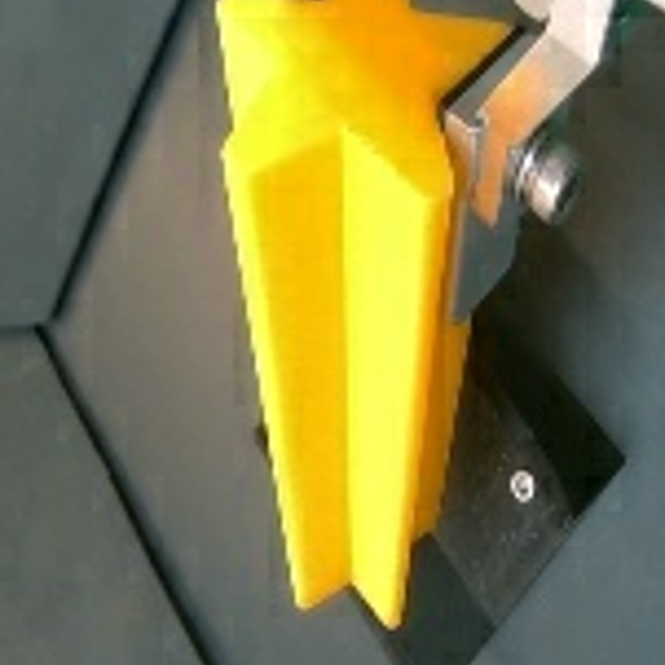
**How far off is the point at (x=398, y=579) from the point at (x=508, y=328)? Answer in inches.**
4.7

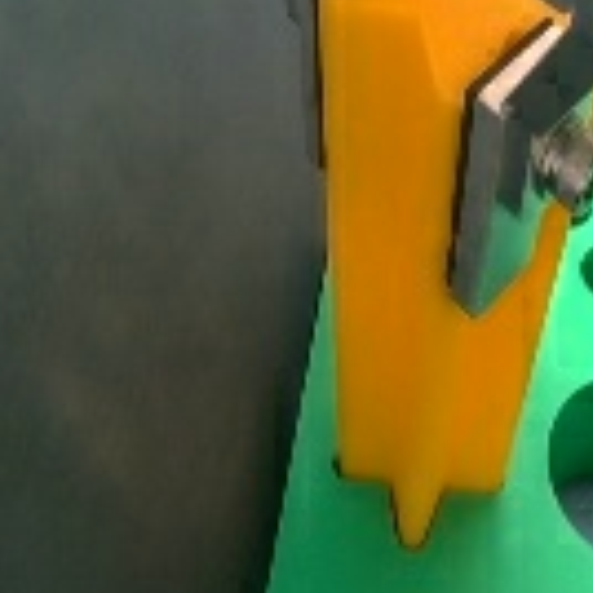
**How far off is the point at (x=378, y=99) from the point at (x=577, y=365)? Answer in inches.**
5.3

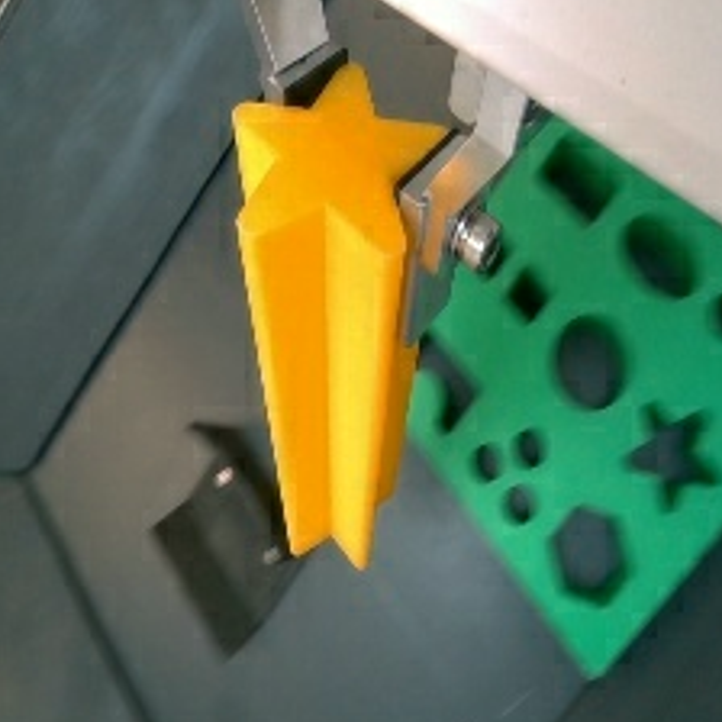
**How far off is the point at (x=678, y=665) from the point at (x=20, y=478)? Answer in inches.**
25.7

